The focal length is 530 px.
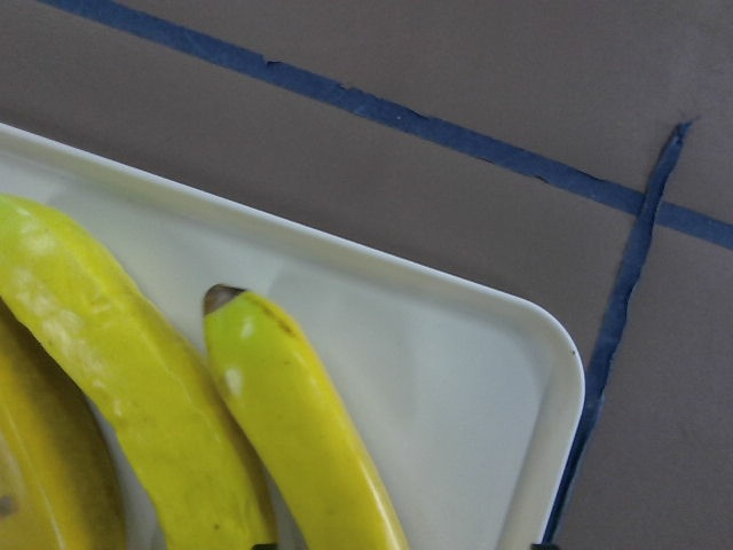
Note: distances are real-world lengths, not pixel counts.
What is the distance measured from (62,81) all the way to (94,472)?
0.147m

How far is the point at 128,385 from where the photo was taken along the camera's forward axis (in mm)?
171

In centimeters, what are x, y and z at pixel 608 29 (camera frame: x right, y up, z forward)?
(10.0, 10.3, 22.0)

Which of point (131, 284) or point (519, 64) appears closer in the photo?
point (131, 284)

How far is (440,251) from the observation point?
21.1 centimetres

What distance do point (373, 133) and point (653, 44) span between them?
12.3 cm

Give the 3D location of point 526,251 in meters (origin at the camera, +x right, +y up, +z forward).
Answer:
(0.064, 0.011, 0.213)

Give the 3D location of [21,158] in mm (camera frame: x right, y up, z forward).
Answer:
(-131, 45, 201)

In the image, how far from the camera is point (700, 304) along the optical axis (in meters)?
0.217

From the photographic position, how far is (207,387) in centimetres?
17.7

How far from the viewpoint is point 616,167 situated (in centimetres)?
21.7

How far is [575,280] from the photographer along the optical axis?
214mm

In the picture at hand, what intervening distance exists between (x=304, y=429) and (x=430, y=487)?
0.214ft

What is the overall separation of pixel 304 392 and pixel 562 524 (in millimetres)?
121

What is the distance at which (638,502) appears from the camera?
0.693 feet

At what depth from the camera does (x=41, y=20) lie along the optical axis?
20.7 centimetres

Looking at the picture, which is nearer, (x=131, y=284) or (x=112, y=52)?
(x=131, y=284)

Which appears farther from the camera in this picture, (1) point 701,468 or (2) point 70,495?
(1) point 701,468

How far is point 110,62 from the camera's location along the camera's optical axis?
0.681 feet

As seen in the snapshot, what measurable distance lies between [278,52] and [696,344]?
0.205m

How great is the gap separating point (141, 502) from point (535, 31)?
0.794ft
